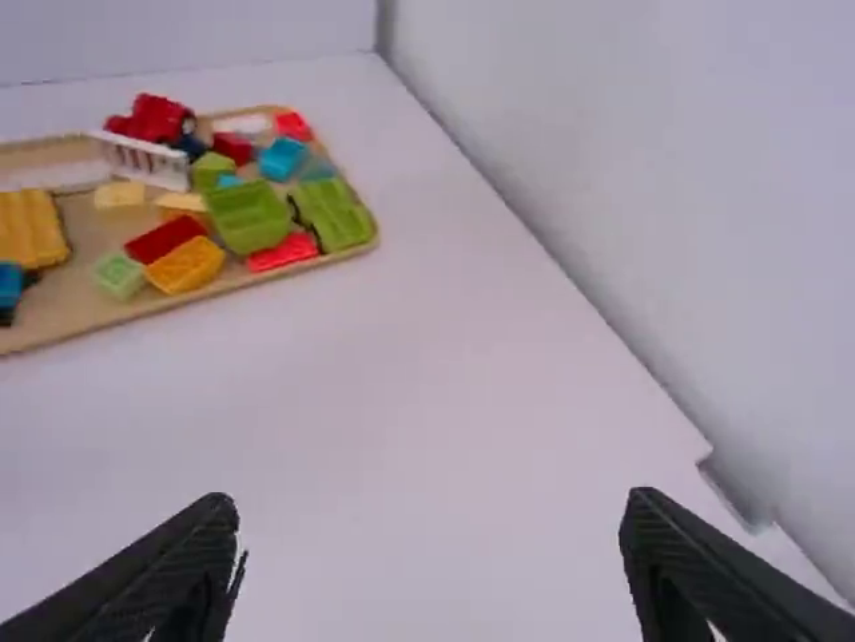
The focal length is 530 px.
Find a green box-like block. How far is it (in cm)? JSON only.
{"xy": [120, 274], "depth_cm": 44.0}
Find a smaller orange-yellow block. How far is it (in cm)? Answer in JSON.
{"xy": [191, 266], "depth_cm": 45.7}
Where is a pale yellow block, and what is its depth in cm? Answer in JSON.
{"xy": [123, 193], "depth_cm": 50.2}
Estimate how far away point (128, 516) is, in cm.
35.1
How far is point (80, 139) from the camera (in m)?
0.561
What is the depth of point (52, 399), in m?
0.391
